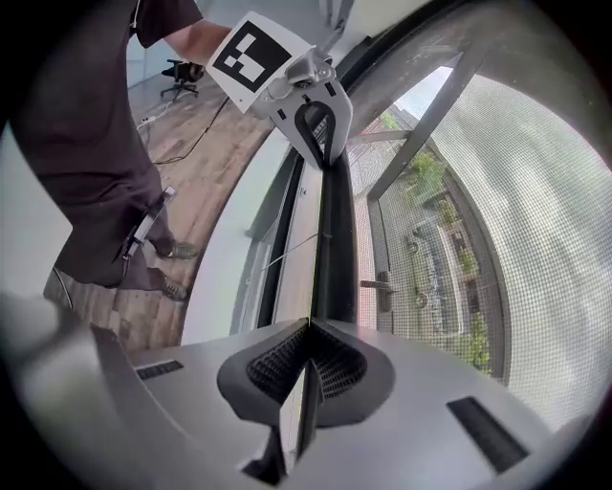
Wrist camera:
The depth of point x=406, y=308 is 0.32 m.
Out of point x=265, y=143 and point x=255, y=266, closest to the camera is point x=255, y=266.
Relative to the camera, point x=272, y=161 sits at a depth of 1.50 m.
